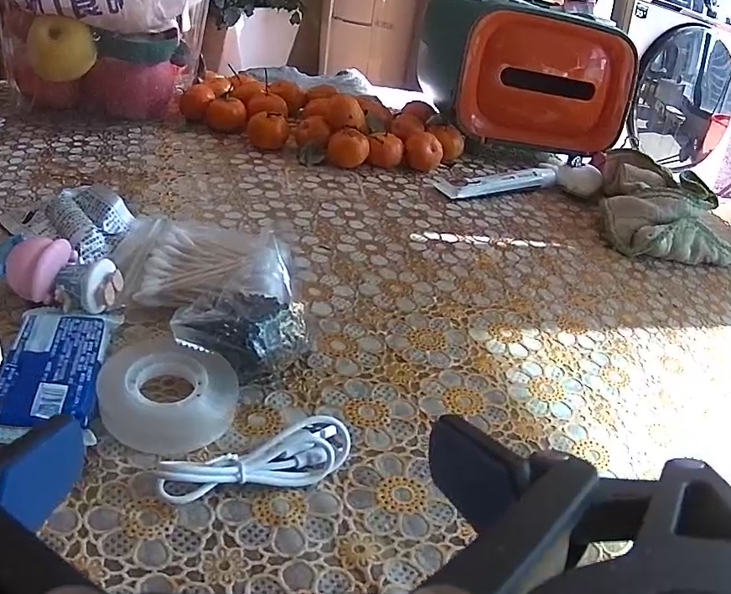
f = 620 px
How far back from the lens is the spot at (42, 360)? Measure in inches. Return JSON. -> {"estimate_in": 9.4}
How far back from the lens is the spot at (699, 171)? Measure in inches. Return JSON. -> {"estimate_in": 77.0}
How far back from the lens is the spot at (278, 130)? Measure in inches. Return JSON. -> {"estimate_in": 19.8}
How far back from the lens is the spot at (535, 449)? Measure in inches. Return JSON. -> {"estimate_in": 10.8}
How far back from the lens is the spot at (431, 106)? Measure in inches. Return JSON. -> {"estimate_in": 23.3}
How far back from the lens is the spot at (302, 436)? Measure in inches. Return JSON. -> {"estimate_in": 9.4}
